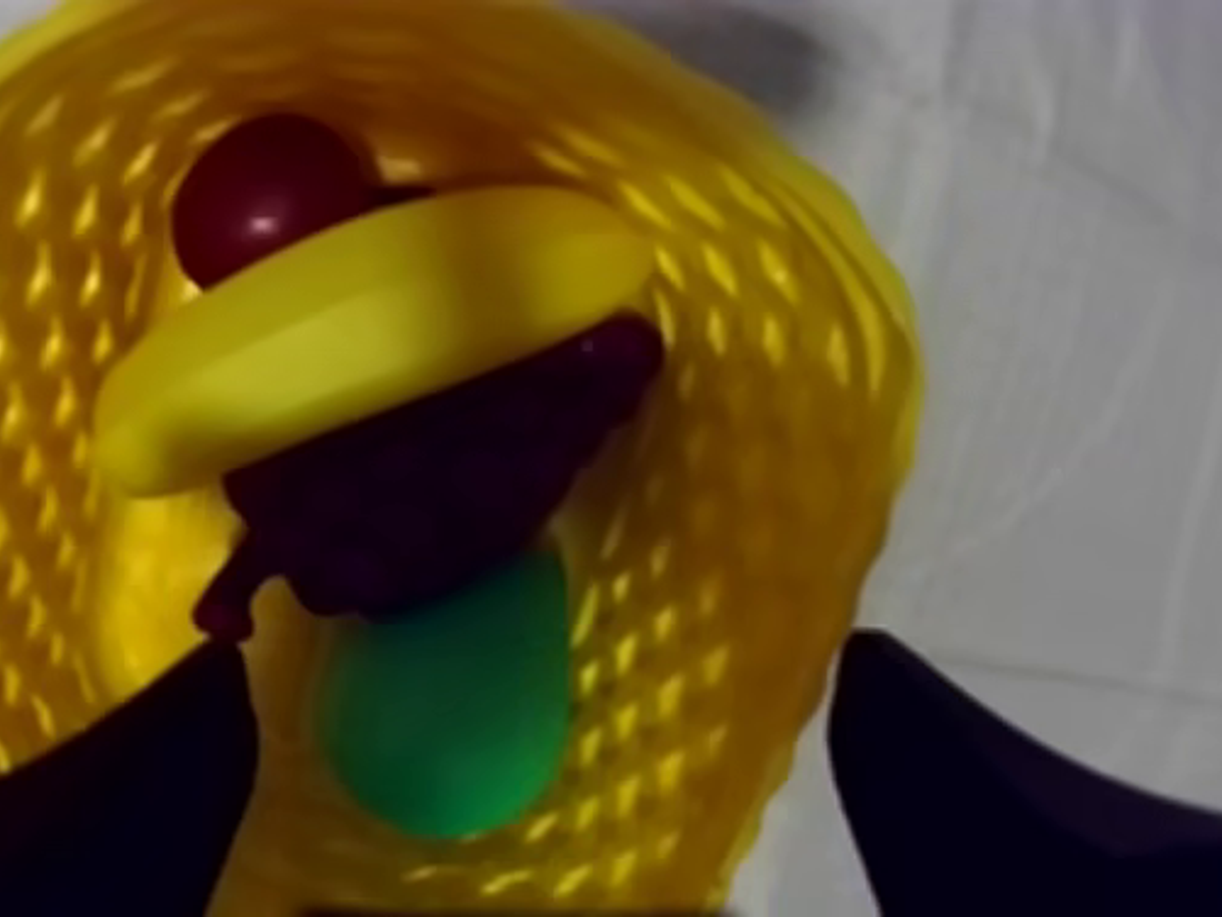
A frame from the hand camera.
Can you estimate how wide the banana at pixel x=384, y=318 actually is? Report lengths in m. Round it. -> A gripper closing on the banana at pixel x=384, y=318 needs an opening of about 0.04 m.
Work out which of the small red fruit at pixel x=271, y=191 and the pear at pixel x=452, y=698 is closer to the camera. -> From the camera's viewpoint, the closer of the small red fruit at pixel x=271, y=191 and the pear at pixel x=452, y=698 is the small red fruit.
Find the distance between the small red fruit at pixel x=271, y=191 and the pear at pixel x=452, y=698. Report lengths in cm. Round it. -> The distance separating the small red fruit at pixel x=271, y=191 and the pear at pixel x=452, y=698 is roughly 12 cm.
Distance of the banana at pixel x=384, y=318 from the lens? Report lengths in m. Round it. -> The banana at pixel x=384, y=318 sits 0.18 m from the camera.
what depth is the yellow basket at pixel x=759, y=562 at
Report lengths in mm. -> The camera sees the yellow basket at pixel x=759, y=562 at a depth of 202 mm.
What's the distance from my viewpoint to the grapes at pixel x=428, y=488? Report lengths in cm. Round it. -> In this image, the depth of the grapes at pixel x=428, y=488 is roughly 20 cm.
